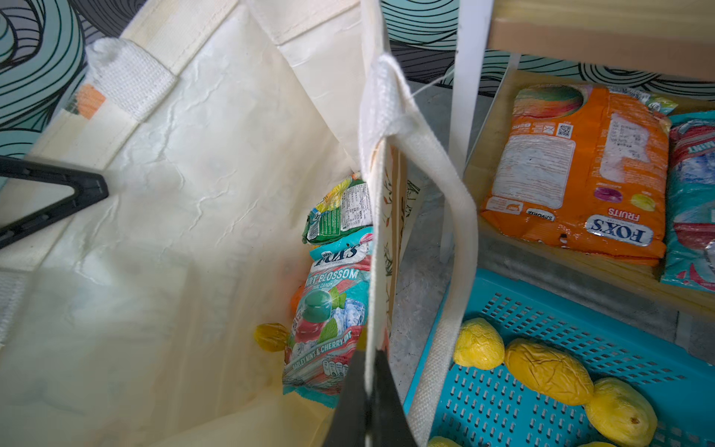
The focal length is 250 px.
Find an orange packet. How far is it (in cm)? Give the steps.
Location: (580, 162)
Edge pixels: (569, 249), (601, 86)
Span in the image = √((601 - 569)² + (249 - 86)²) = 166 px
Actual span ≈ 14.1 cm
Depth = focal length × actual span / span in the image = 250 × 14.1 / 166 = 21.2 cm
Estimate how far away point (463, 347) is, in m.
0.308
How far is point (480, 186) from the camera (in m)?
0.250
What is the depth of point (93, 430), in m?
0.181
